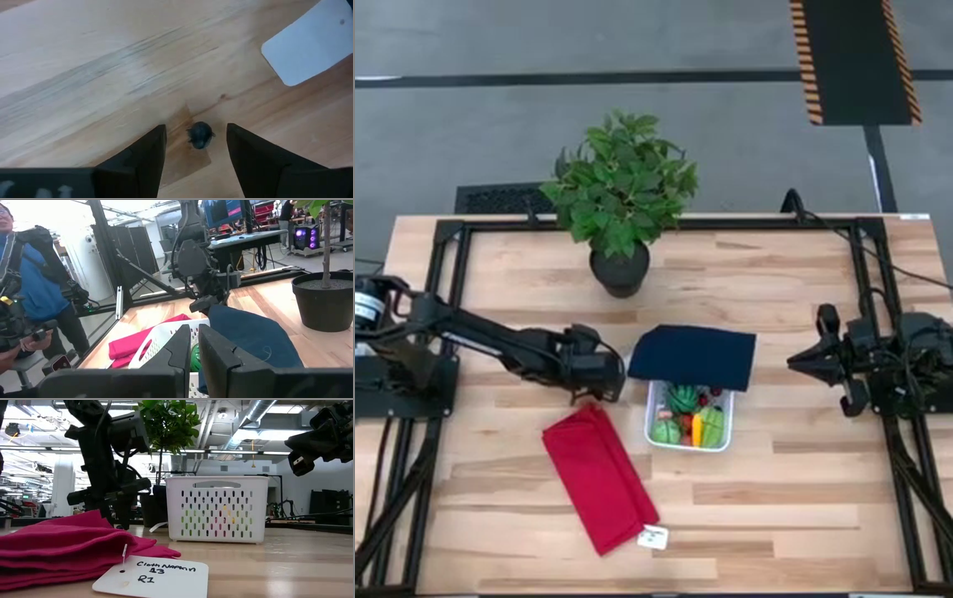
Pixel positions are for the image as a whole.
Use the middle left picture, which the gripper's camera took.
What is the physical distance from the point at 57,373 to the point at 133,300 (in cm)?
80.7

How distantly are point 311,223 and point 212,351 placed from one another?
184.70 inches

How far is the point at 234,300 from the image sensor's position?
62.3cm

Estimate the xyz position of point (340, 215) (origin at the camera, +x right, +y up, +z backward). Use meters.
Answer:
(3.169, 1.641, -3.430)

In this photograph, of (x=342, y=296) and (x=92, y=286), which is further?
(x=92, y=286)

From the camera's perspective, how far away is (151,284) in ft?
2.889

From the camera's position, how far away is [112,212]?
377.4 centimetres

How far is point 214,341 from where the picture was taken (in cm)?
8.1

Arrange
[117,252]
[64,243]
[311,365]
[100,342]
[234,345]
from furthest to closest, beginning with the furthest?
[64,243]
[117,252]
[100,342]
[311,365]
[234,345]

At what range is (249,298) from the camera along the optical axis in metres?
0.606

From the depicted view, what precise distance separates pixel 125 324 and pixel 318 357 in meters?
0.548

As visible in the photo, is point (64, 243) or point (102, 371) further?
point (64, 243)

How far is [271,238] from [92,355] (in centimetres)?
118.7

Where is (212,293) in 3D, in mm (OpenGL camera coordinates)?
(82, 16, -413)

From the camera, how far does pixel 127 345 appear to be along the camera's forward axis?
465 millimetres

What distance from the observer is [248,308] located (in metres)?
0.540

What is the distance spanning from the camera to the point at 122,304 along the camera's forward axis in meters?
0.787
